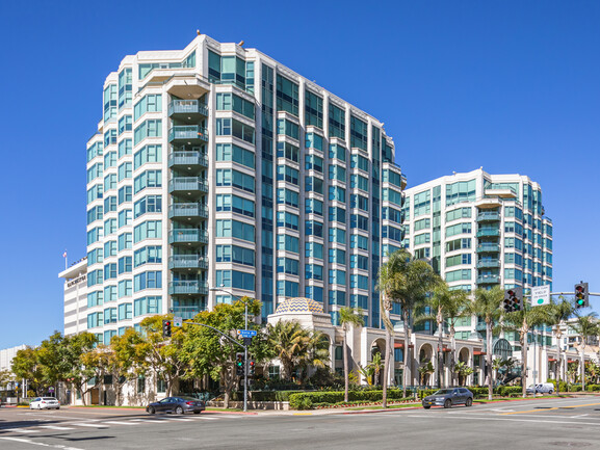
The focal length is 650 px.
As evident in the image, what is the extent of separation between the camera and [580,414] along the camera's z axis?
40003 millimetres

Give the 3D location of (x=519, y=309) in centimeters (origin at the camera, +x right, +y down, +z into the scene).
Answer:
(1179, 452, 3501)

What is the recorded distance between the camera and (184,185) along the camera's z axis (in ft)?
235

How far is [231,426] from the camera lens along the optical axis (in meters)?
33.2

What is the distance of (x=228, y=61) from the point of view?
255ft

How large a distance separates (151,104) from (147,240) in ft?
51.5

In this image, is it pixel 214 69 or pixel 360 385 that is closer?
pixel 360 385

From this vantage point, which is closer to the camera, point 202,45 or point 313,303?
point 313,303

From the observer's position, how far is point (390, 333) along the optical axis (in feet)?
185

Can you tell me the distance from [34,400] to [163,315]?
17736 mm

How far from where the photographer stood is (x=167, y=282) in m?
71.2

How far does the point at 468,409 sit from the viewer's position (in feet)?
151

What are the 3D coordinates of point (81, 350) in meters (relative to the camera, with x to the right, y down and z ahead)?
(-24.65, 14.20, 73.93)

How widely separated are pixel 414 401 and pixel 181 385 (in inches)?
949

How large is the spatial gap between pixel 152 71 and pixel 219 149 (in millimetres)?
12854

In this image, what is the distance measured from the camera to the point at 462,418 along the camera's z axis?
3675cm

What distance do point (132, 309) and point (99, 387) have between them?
1216 cm

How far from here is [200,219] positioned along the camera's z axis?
72.6 metres

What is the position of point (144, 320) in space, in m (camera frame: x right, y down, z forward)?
(-14.84, 9.10, 62.26)

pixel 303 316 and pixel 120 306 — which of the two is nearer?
pixel 303 316

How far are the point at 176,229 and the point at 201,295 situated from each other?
8.10 metres
